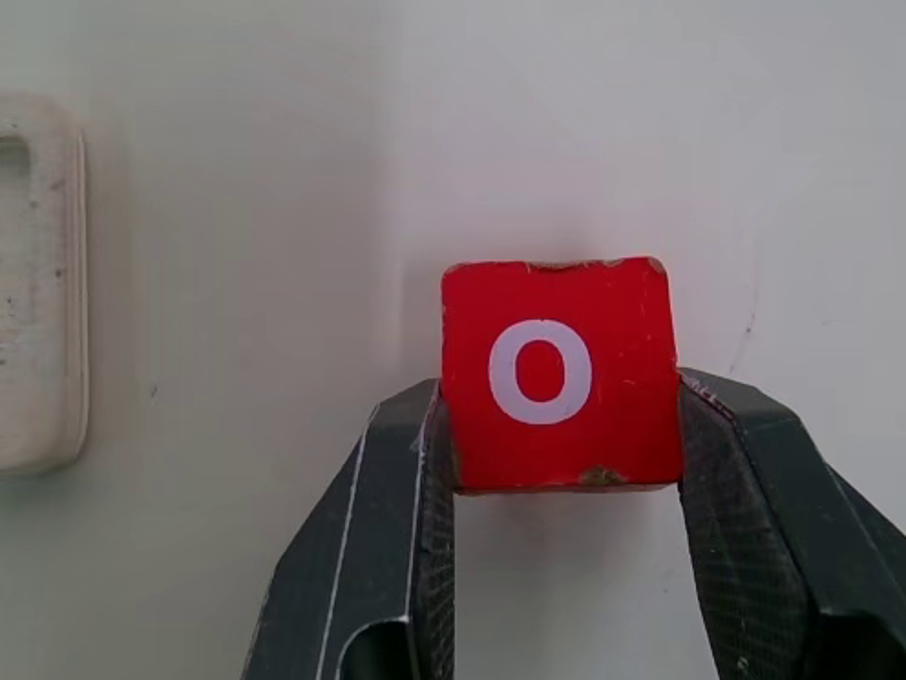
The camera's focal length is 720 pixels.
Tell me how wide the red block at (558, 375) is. 3.1 cm
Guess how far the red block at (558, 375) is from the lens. 9.6 cm
